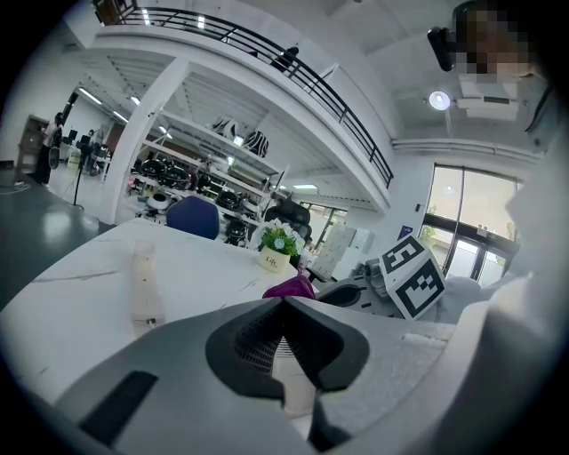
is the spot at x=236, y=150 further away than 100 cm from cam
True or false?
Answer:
true
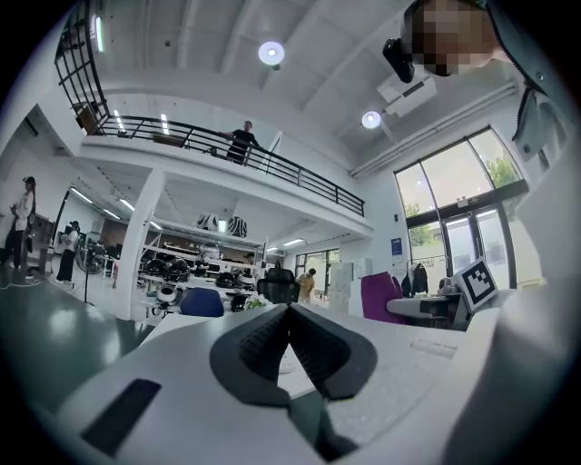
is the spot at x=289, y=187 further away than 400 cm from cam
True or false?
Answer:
false
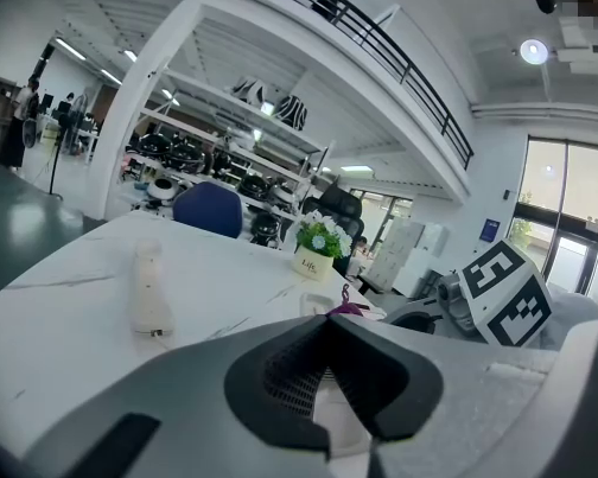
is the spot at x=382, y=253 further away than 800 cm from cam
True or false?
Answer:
false
